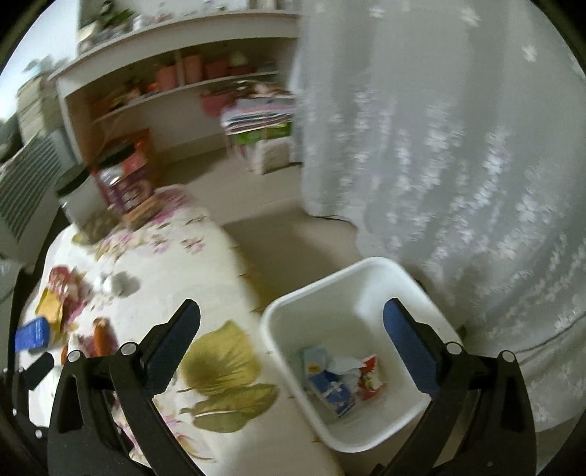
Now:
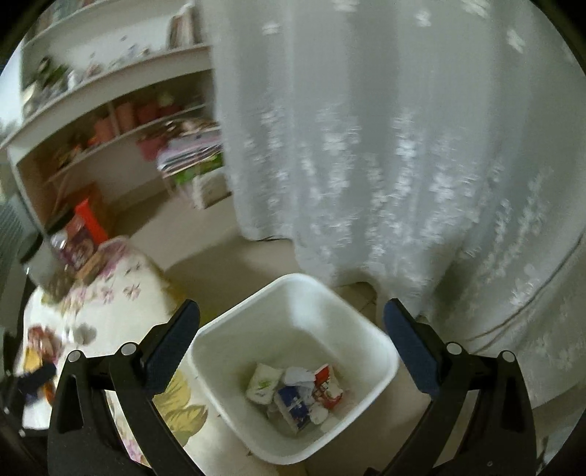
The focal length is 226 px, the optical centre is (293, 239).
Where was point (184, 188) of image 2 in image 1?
[242, 149]
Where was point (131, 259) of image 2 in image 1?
[191, 209]
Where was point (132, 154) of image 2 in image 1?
[192, 108]
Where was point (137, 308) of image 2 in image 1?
[198, 263]
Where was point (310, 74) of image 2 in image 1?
[422, 68]
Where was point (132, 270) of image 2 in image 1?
[193, 221]
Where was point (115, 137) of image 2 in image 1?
[178, 86]
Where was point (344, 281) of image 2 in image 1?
hidden
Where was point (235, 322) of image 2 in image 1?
[314, 297]
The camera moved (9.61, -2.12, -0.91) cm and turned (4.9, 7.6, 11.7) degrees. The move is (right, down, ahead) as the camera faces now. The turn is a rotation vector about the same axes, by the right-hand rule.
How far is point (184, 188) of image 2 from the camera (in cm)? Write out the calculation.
In image 1: (242, 149)
Lens distortion: too large to triangulate
Estimated depth ≈ 103.8 cm
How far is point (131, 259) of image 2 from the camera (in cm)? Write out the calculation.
In image 1: (191, 209)
Lens distortion: too large to triangulate
Estimated depth ≈ 41.3 cm
